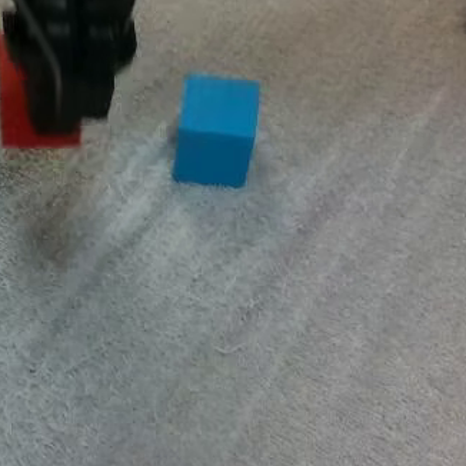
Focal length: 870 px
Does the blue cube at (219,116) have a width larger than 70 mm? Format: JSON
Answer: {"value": false}
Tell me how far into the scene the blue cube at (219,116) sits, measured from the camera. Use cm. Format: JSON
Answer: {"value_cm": 43.5}
